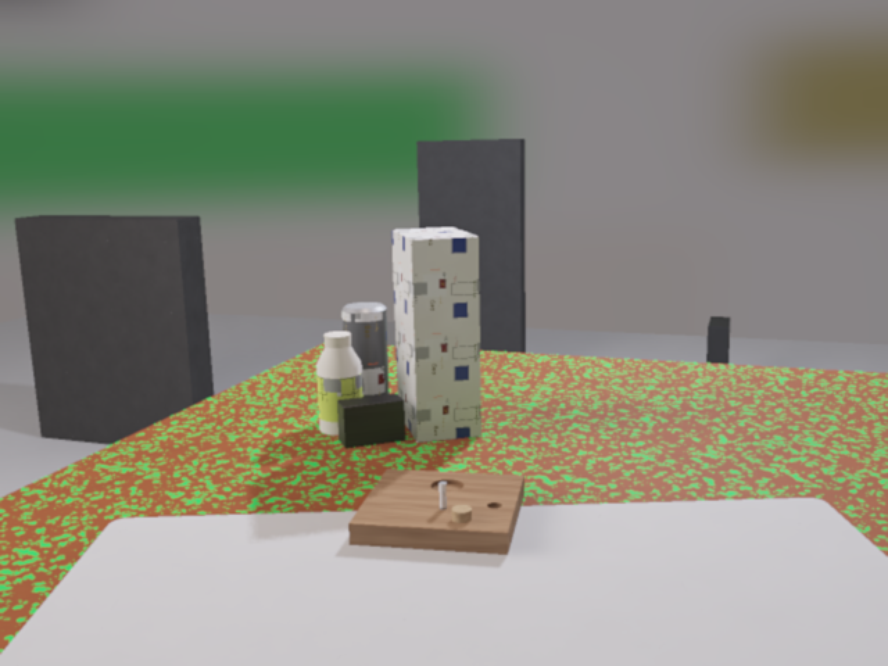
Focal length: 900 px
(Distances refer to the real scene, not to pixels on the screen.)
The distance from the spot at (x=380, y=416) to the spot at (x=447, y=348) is 10.4 centimeters.
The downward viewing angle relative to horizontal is 12 deg.
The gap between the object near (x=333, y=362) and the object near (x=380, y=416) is 1.8 centimeters.
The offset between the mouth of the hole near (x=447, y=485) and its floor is 0.5 centimeters.
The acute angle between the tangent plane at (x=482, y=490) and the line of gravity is 90 deg.
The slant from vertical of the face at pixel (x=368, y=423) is 0 deg.
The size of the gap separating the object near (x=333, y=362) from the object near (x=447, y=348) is 4.8 centimeters.
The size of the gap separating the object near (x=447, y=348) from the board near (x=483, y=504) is 13.1 centimeters.
